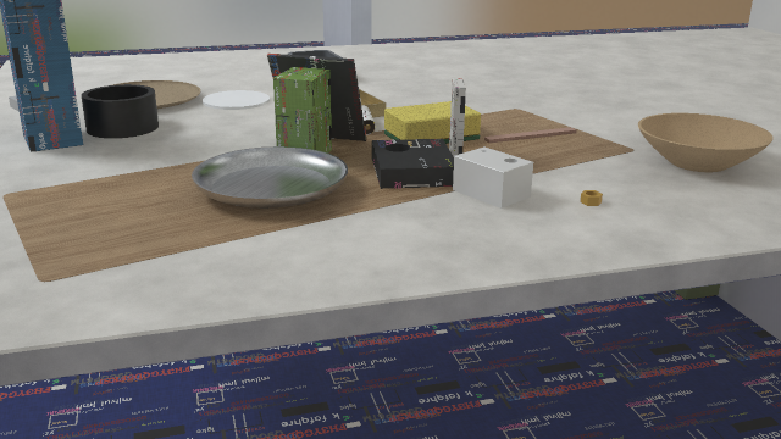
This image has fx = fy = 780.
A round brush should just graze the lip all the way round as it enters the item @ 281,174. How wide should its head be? 15.7 cm
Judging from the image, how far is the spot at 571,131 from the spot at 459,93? 22.5 cm
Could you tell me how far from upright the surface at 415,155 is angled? 89°
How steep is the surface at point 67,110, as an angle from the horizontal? 90°
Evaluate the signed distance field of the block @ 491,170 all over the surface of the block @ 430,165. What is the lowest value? 0.4 cm
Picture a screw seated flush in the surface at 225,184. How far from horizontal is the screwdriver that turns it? 90°
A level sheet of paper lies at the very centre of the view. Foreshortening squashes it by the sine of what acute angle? 23°
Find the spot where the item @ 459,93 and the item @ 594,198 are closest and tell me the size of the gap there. 15.4 cm
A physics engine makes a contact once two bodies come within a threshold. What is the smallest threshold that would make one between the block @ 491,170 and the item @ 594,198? 5.0 cm
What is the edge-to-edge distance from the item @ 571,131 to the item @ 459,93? 5.8 cm
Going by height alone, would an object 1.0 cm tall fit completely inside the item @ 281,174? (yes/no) Yes
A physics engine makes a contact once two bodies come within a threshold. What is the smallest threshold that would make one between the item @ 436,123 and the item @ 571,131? 0.6 cm
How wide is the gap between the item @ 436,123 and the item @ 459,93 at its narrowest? 3.4 cm
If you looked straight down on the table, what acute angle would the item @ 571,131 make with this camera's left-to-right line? 21°
